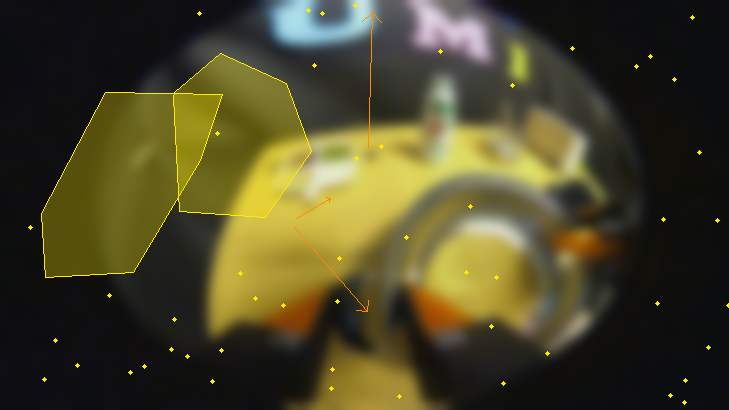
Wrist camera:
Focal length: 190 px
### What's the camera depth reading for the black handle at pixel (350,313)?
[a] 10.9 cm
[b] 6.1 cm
[a] 10.9 cm

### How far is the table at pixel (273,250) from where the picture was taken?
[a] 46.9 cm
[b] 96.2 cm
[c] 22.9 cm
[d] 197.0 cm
[c] 22.9 cm

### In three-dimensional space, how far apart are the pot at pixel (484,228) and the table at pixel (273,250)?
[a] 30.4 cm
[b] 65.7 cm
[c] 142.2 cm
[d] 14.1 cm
[a] 30.4 cm

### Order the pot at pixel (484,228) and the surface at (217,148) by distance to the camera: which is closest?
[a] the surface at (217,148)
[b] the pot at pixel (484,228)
[b] the pot at pixel (484,228)

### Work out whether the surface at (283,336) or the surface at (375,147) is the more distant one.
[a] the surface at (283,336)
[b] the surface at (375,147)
[b] the surface at (375,147)

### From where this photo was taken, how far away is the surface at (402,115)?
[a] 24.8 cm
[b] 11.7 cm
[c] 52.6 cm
[c] 52.6 cm

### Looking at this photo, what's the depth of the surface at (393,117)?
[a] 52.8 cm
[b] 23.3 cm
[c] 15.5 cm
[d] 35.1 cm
[a] 52.8 cm

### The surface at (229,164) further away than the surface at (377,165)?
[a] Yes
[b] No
[a] Yes

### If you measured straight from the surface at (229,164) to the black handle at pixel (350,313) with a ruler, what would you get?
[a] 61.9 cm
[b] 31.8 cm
[a] 61.9 cm

